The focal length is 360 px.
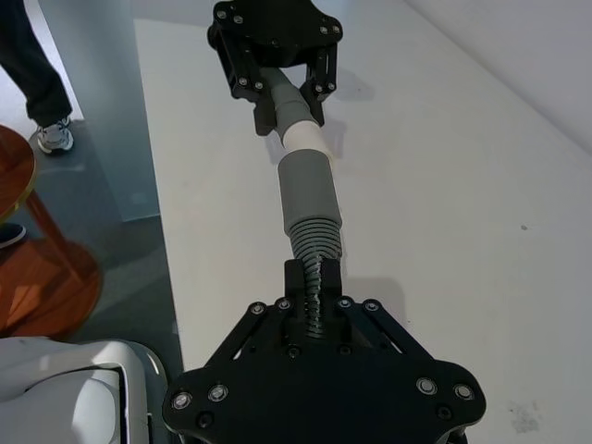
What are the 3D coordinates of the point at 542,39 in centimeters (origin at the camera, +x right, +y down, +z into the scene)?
(28.7, -21.4, 42.2)

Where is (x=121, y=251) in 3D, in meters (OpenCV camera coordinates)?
(-0.544, 0.090, 1.118)

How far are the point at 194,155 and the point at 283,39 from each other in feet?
0.639

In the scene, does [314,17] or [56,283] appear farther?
[56,283]

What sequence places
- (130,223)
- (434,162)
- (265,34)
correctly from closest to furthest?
(265,34)
(434,162)
(130,223)

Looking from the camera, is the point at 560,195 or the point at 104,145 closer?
the point at 560,195

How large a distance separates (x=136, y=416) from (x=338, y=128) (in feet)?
1.840

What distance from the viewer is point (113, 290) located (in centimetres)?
103.7

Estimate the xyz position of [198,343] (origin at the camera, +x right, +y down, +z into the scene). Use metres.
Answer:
(-0.071, 0.087, 0.260)

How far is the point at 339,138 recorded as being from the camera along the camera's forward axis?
39.7 cm

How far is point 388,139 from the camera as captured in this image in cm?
39.7

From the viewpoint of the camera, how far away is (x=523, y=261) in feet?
0.989

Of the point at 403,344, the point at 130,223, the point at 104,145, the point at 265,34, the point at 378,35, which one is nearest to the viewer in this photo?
the point at 403,344

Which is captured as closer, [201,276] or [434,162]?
[201,276]

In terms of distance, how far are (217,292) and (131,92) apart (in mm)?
738

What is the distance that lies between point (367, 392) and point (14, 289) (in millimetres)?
1203

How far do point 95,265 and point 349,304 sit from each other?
107.8 cm

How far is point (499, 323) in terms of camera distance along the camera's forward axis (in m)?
0.271

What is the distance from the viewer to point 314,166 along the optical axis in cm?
19.1

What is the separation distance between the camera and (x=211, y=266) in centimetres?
30.1

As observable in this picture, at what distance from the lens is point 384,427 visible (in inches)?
3.59

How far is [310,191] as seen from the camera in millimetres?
184
